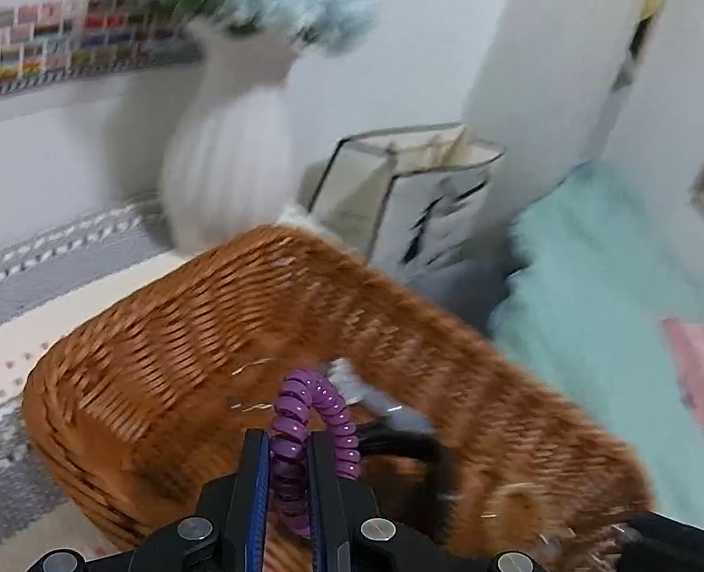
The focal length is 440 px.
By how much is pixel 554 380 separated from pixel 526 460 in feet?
0.370

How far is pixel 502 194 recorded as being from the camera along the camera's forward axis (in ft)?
2.535

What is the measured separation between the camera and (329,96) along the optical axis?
0.450 m

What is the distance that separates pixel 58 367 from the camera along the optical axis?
0.144 meters

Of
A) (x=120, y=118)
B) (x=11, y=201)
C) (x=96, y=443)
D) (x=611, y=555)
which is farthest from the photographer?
(x=120, y=118)

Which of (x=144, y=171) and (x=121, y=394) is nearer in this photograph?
(x=121, y=394)

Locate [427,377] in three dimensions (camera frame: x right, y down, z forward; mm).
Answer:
(43, 51, 245)

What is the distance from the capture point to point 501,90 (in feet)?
2.274

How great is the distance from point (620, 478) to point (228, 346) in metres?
0.248

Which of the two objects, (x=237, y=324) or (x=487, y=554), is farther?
(x=237, y=324)

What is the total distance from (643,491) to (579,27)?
2.266 feet

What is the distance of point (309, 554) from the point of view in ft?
0.553

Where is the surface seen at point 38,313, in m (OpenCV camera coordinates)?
(-0.196, 0.014, 0.227)

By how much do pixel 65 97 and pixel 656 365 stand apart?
2.257ft

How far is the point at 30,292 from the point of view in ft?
0.762

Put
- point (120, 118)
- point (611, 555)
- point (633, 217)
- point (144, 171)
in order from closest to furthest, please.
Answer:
point (611, 555)
point (120, 118)
point (144, 171)
point (633, 217)

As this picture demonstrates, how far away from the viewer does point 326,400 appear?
5.36 inches

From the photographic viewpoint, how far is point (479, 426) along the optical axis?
0.236m

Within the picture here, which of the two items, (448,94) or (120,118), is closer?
(120,118)

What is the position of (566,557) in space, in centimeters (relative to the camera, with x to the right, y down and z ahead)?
(13.2, 15.2, 20.0)

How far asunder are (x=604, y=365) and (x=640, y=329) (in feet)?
0.770

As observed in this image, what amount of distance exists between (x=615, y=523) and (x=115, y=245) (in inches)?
14.89

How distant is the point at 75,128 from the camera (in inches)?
9.95
